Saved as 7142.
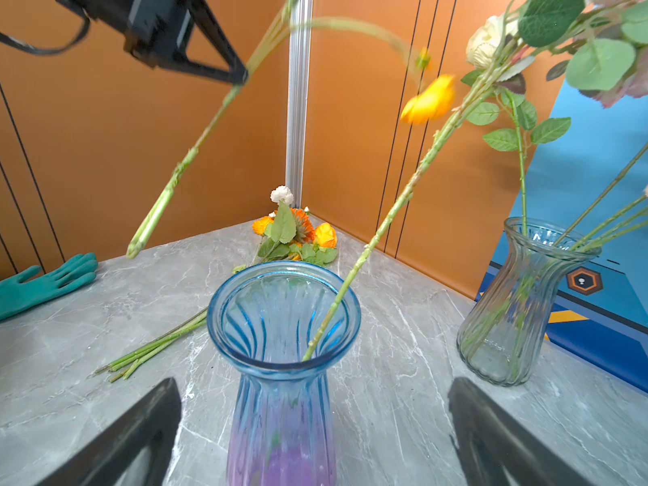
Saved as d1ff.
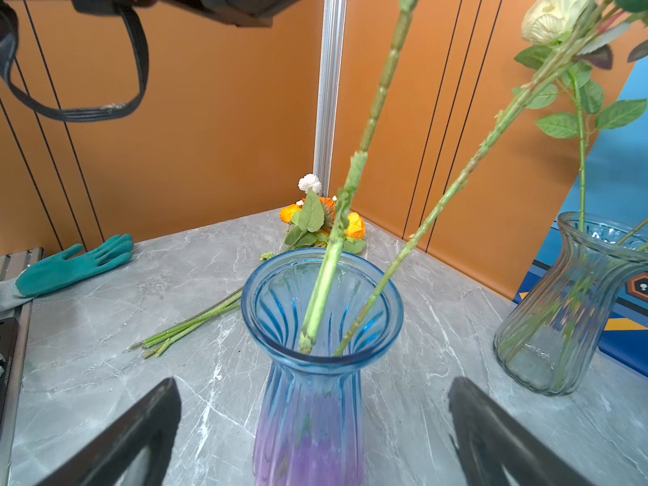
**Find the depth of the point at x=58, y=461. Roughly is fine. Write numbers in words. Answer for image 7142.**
two hundred seventy-eight millimetres

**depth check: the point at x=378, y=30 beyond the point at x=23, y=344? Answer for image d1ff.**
yes

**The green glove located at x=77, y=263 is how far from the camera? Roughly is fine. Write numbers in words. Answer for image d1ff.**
four hundred ninety-four millimetres

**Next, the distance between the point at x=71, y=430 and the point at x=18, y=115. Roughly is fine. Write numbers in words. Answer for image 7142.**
five hundred six millimetres

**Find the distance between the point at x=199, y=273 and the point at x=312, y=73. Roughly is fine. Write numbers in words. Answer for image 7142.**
six hundred three millimetres

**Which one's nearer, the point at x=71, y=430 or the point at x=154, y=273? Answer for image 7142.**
the point at x=71, y=430

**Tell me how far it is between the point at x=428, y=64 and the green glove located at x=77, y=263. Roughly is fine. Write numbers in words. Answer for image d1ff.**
seven hundred ninety-nine millimetres

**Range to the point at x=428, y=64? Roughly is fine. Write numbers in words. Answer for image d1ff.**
five hundred ninety millimetres

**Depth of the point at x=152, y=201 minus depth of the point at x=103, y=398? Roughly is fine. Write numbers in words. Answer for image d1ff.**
three hundred twenty-six millimetres

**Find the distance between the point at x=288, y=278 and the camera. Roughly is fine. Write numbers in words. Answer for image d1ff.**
two hundred four millimetres

